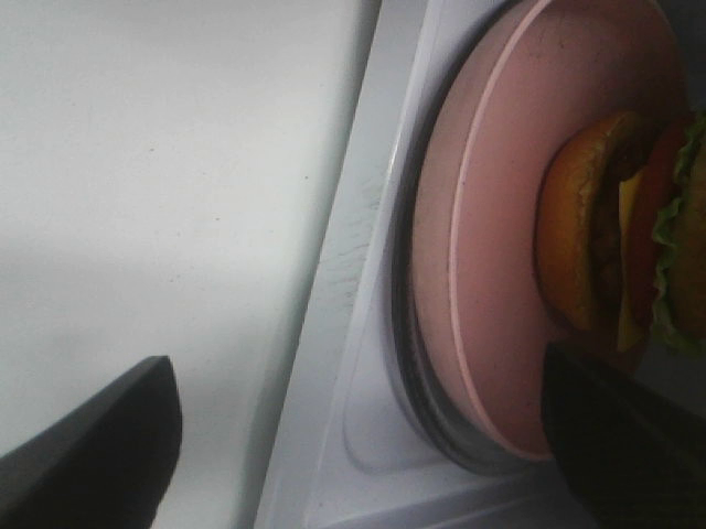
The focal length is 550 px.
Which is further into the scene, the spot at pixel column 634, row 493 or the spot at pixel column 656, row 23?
The spot at pixel column 656, row 23 lies farther out.
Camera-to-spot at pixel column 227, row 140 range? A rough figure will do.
Depth: 21 centimeters.
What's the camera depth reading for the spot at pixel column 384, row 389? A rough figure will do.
Looks like 24 centimeters.
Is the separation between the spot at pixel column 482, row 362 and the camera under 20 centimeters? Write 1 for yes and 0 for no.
0
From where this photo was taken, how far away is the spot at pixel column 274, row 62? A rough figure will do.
I'd say 22 centimeters.
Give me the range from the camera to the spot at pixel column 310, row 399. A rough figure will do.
Roughly 21 centimeters from the viewpoint.
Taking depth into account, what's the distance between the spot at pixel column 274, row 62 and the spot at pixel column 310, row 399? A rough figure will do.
Best guess: 13 centimeters.
